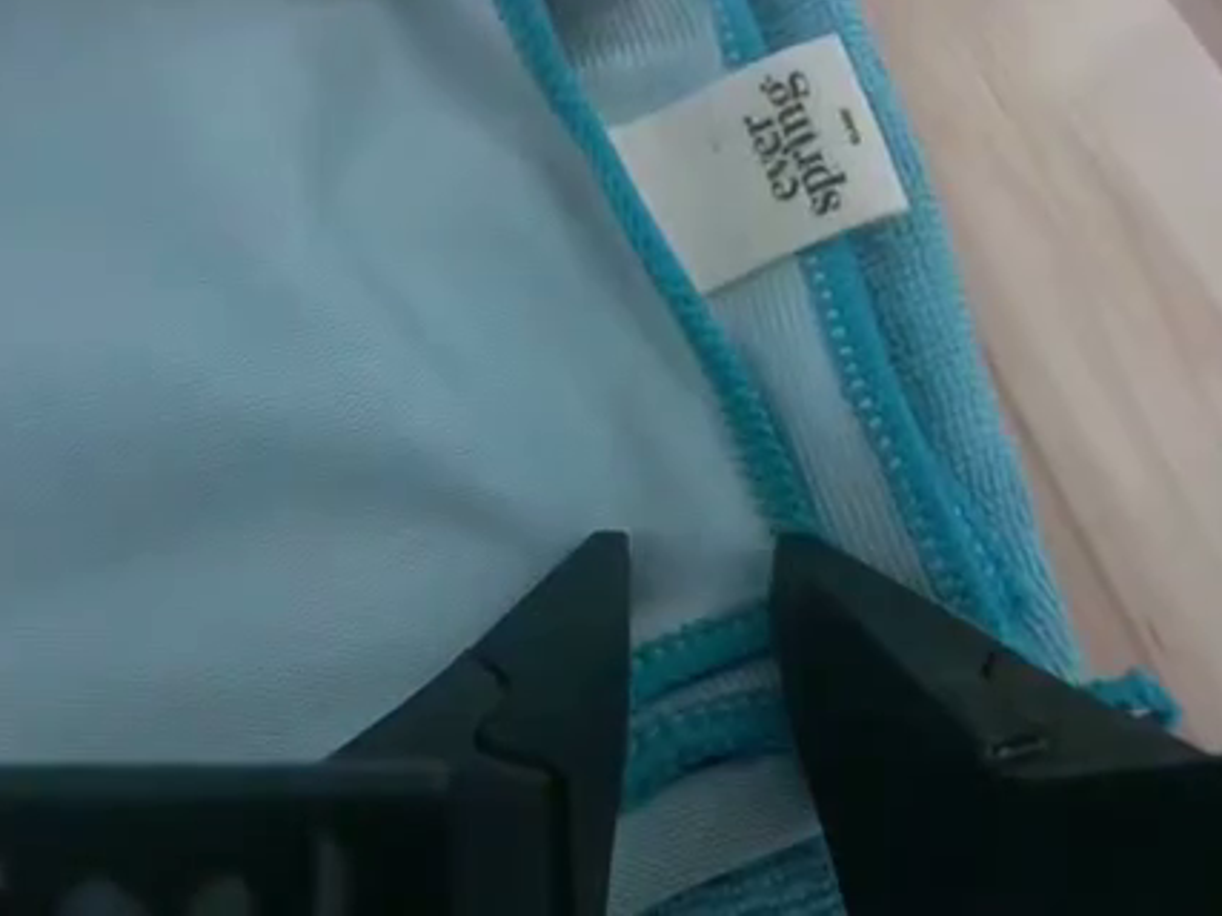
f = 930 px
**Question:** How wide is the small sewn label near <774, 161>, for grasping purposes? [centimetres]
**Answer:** 3.3 centimetres

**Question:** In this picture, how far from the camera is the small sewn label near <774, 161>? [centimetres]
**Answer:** 12.4 centimetres

